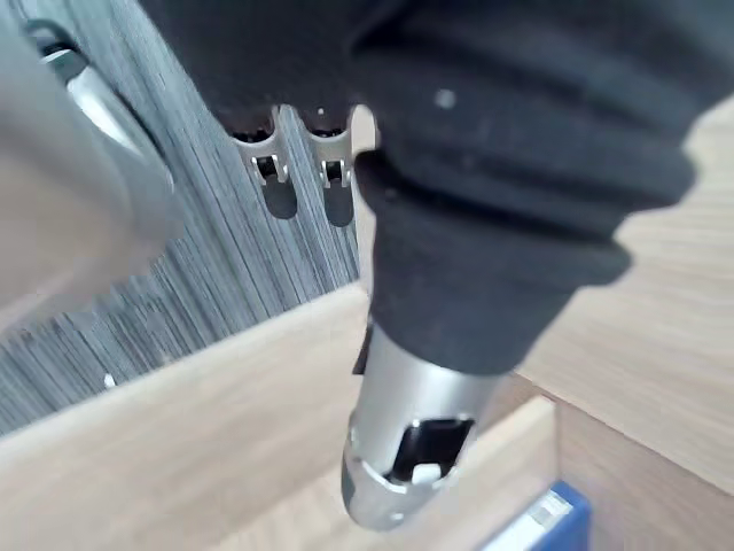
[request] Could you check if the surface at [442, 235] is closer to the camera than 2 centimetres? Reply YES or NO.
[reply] NO
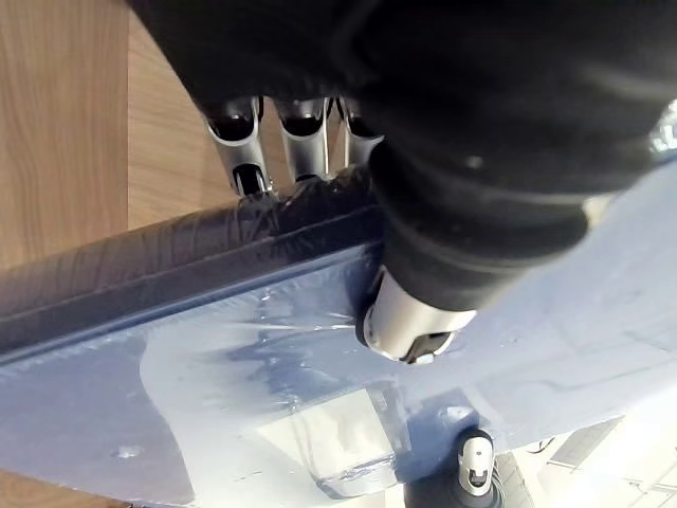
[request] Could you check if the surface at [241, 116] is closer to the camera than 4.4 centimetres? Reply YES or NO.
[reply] NO
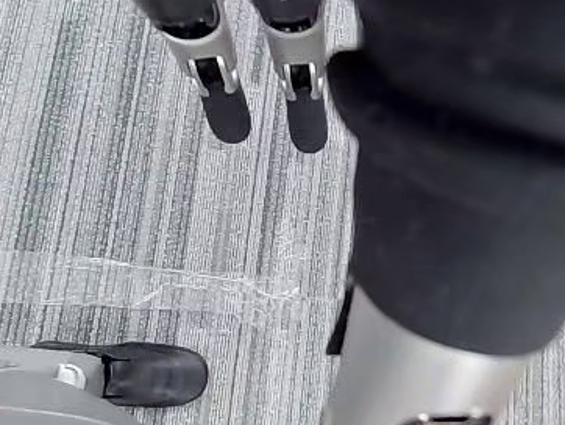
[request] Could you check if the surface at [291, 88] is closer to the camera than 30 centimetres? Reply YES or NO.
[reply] YES
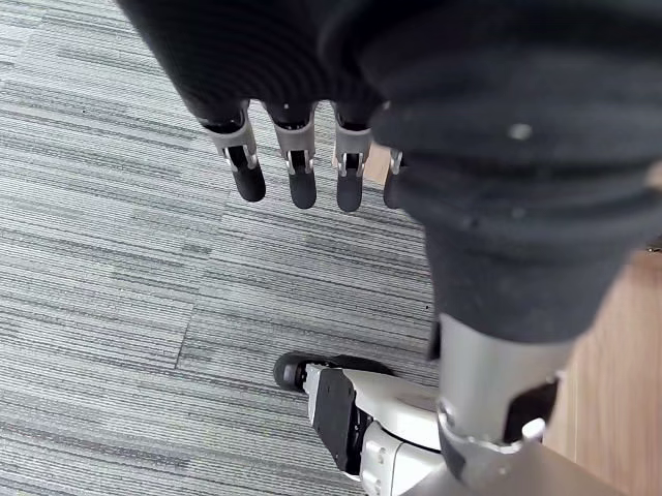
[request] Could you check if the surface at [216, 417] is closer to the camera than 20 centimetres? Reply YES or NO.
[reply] NO
